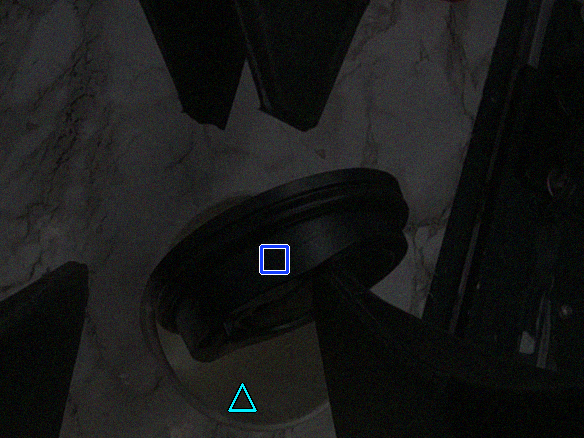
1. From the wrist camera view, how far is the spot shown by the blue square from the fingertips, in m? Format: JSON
{"estimate_m": 0.028}
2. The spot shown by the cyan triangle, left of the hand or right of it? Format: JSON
{"estimate": "right"}
